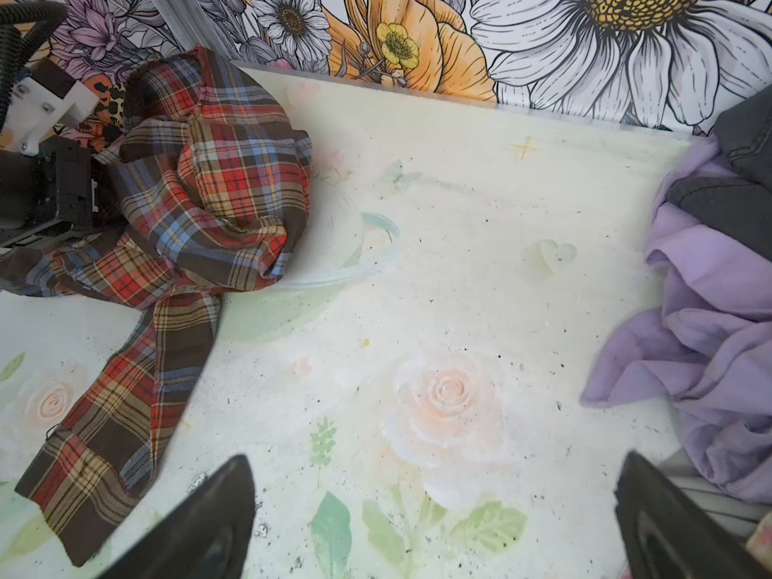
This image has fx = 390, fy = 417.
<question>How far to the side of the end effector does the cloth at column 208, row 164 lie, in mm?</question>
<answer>Left 202mm.</answer>
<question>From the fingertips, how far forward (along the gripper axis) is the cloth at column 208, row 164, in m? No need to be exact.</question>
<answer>0.29m.</answer>
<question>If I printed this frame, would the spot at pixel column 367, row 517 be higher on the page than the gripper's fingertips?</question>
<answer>No.</answer>
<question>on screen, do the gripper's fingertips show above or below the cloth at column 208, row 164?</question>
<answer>Below.</answer>
